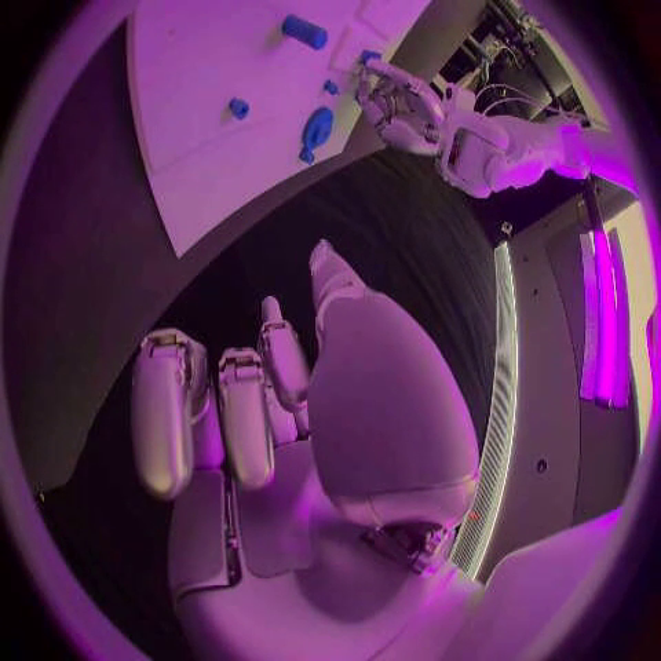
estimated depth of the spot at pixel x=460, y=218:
1427 mm
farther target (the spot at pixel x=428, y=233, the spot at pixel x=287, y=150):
The spot at pixel x=428, y=233
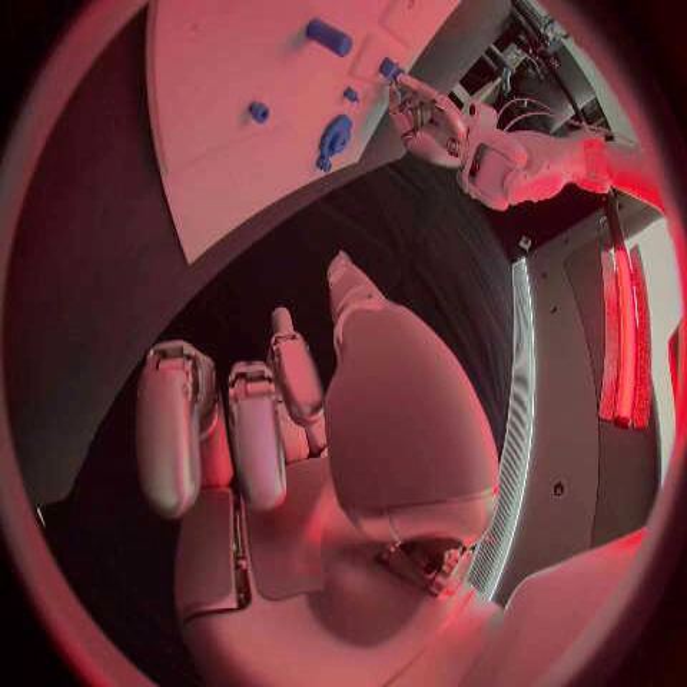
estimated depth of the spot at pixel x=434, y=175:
1329 mm
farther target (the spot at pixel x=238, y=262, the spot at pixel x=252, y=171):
The spot at pixel x=238, y=262
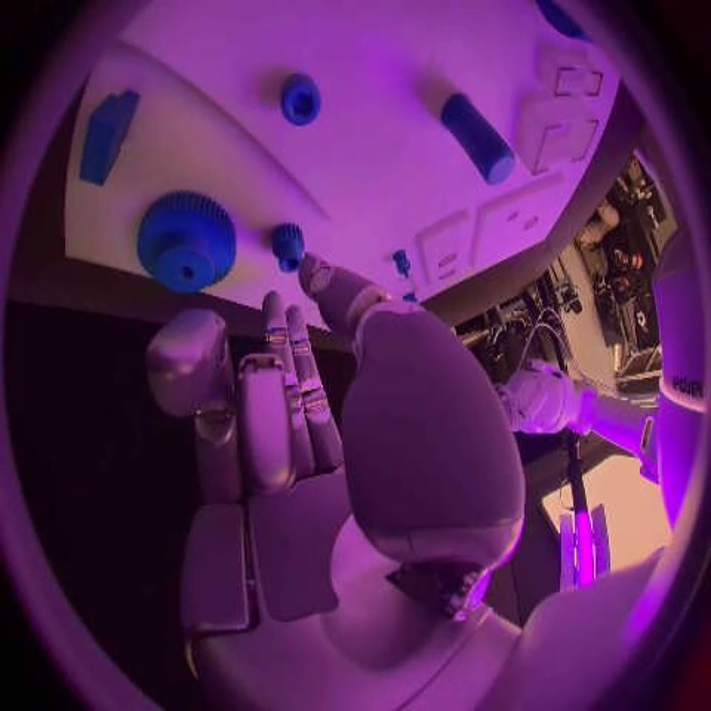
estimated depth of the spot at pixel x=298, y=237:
121 mm
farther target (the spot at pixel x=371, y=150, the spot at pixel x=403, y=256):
The spot at pixel x=403, y=256
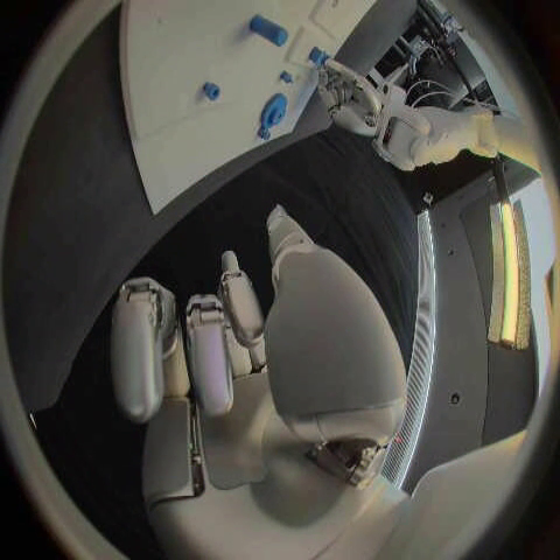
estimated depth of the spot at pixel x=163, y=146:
127 mm
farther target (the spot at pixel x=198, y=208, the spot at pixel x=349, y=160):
The spot at pixel x=349, y=160
